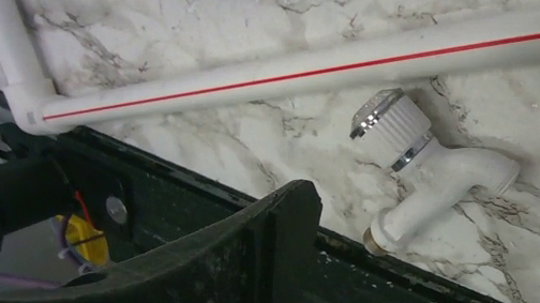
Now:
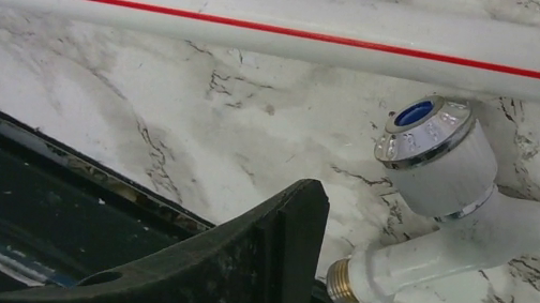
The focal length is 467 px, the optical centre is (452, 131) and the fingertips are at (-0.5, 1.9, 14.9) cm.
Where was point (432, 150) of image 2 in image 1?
[369, 120]
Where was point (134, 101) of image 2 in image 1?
[253, 149]
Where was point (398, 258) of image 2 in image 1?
[397, 211]
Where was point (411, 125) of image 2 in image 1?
[361, 110]
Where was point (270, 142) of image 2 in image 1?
[321, 154]
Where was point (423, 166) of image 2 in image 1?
[367, 131]
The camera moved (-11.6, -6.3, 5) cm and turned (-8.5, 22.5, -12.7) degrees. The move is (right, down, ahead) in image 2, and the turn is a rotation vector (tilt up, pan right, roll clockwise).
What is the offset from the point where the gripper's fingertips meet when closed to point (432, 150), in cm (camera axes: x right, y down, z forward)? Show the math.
In image 1: (369, 120)
Lens distortion: small
Corrected for the turn = (369, 120) rotated by (8.5, -22.5, 12.7) degrees = (165, -3)
Disparity in x = 165 - 432 = -267 px
Pixels from centre = 165 - 452 = -287 px
Depth = (focal length * move right - pixels from centre * move ahead) / disparity = (467 * (-11.6) - (-287) * 5) / (-267) = (-5417.2 - (-1435)) / (-267) = -3982.2 / (-267) = 14.9 cm
Right of the camera = (x - centre x) * depth / focal length = (432 - 452) * 14.9 / 467 = -0.6 cm
Down from the camera = (y - centre y) * depth / focal length = (150 - 131) * 14.9 / 467 = 0.6 cm
From the fingertips = (right, down, depth) - fingertips = (-0.6, 0.6, 14.9) - (-0.5, 1.9, 14.9) = (-0.1, -1.3, 0.0) cm
Between the fingers? maybe
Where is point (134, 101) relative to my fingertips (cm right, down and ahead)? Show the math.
In image 1: (253, 149)
Lens distortion: small
Corrected for the turn = (253, 149) rotated by (8.5, -22.5, 12.7) degrees = (-18, -11)
Disparity in x = -18 - 134 = -152 px
Pixels from centre = -18 - 452 = -470 px
Depth = (focal length * move right - pixels from centre * move ahead) / disparity = (467 * (-11.6) - (-470) * 5) / (-152) = (-5417.2 - (-2350)) / (-152) = -3067.2 / (-152) = 20.2 cm
Right of the camera: about -14.0 cm
Down from the camera: about -1.3 cm
From the fingertips = (right, down, depth) - fingertips = (-14.0, -1.3, 20.2) - (-0.5, 1.9, 14.9) = (-13.5, -3.2, 5.3) cm
Between the fingers? no
